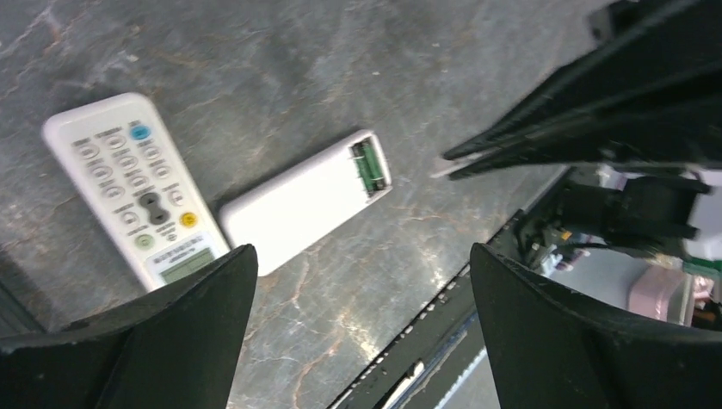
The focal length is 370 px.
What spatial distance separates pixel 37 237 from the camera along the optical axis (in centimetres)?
19.5

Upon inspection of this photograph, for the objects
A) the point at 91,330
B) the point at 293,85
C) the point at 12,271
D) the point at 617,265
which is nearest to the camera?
the point at 91,330

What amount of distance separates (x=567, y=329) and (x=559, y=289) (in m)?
0.021

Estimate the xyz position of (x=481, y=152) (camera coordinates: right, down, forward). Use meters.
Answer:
(0.057, -0.024, 0.173)

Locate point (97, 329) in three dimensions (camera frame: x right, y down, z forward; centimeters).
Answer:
(-5.0, 2.4, 7.1)

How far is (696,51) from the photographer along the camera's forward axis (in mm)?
102

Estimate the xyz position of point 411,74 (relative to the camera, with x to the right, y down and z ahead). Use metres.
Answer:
(0.043, -0.111, 0.316)

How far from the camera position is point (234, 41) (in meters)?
0.232

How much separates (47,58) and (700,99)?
10.61 inches

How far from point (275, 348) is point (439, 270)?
7.01 inches

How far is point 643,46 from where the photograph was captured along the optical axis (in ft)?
0.372

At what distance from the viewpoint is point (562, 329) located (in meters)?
0.078

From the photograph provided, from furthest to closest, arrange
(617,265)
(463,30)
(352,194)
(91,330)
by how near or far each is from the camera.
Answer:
1. (617,265)
2. (463,30)
3. (352,194)
4. (91,330)

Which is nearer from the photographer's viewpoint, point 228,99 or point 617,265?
point 228,99

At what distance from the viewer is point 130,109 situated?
0.621ft

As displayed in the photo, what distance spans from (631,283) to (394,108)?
2.204 feet

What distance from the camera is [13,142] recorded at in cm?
18.3

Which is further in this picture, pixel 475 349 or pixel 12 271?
pixel 475 349

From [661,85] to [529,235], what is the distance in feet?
1.201

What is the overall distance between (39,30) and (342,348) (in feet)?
0.951

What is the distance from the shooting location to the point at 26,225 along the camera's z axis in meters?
0.191

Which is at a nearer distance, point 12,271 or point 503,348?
point 503,348

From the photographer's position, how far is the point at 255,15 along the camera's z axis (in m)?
0.237
